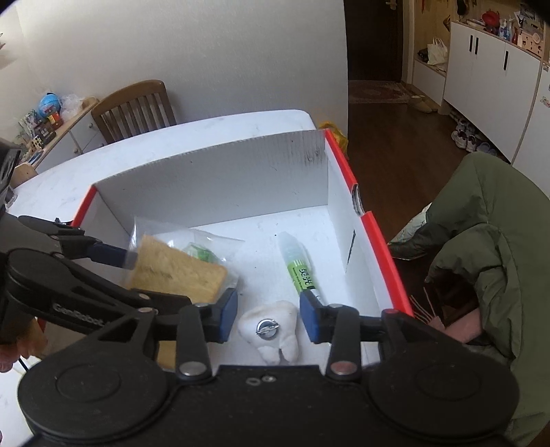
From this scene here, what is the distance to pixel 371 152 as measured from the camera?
64.02 inches

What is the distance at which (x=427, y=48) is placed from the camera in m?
1.711

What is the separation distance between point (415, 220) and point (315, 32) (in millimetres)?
965

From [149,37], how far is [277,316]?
1.307m

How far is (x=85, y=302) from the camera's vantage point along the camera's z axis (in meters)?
0.097

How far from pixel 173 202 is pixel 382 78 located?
121.37 inches

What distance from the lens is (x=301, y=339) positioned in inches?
8.59

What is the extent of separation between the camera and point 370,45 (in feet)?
6.730

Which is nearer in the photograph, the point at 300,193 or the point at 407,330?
the point at 407,330

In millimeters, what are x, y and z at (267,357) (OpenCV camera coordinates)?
(-2, 104, 202)

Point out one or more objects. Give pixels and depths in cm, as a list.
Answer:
- green jacket (488, 241): 30.1 cm
- bagged sandwich (179, 268): 20.7 cm
- metal clip (275, 330): 20.6 cm
- wooden chair (138, 107): 107.2 cm
- green-labelled marker (299, 268): 24.9 cm

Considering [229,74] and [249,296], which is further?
[229,74]

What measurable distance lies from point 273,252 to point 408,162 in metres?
1.628

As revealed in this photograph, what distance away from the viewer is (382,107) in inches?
81.05

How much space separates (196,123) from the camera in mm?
541

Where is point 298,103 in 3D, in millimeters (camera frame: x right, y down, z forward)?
(145, -667, 1174)

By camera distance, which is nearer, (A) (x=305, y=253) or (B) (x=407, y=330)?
(B) (x=407, y=330)

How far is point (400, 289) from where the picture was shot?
127 mm
